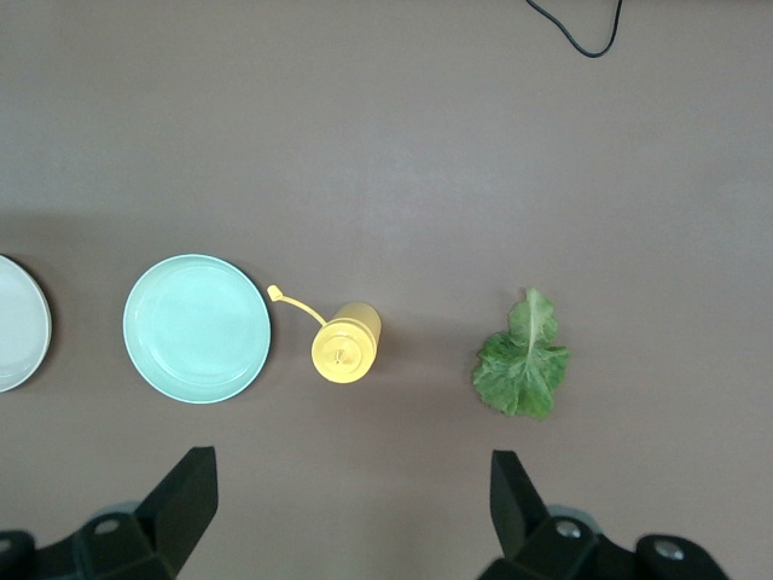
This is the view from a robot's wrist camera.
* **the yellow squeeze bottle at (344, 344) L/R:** left
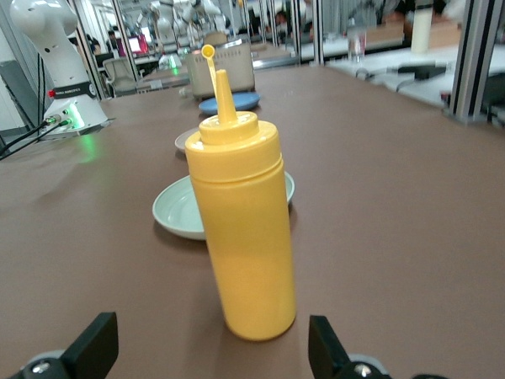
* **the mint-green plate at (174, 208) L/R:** left
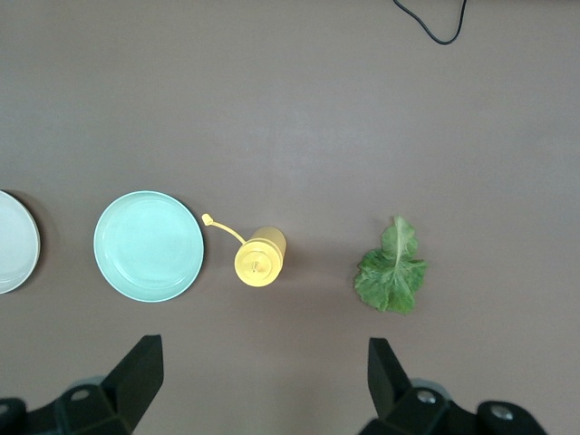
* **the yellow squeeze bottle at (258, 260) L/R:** left
